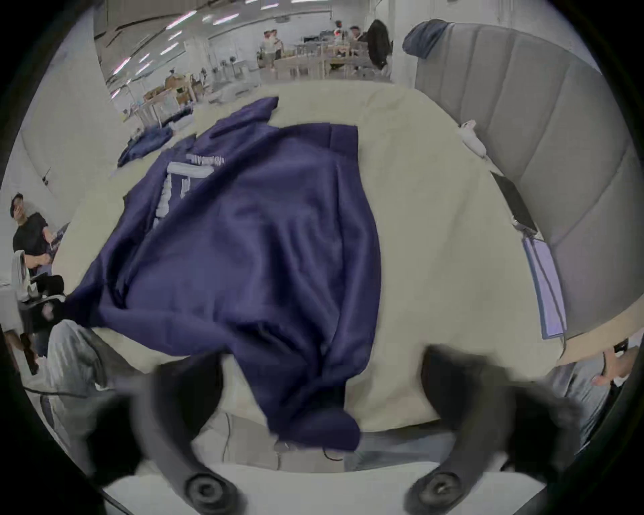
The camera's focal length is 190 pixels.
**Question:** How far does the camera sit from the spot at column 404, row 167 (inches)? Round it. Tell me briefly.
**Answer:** Maybe 11 inches.

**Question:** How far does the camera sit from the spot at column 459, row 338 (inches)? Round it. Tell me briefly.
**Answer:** Maybe 6 inches.

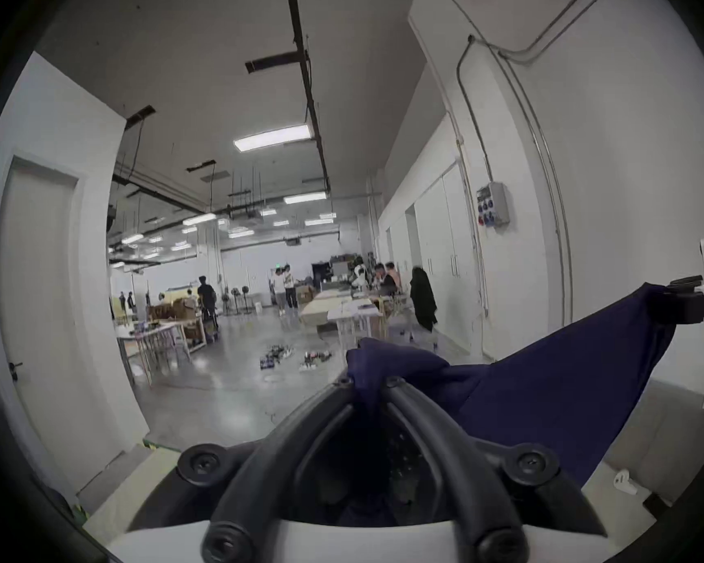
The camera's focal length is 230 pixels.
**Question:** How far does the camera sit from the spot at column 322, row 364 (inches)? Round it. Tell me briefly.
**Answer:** Maybe 123 inches.

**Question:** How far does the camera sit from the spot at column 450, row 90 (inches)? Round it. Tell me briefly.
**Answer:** Maybe 75 inches.

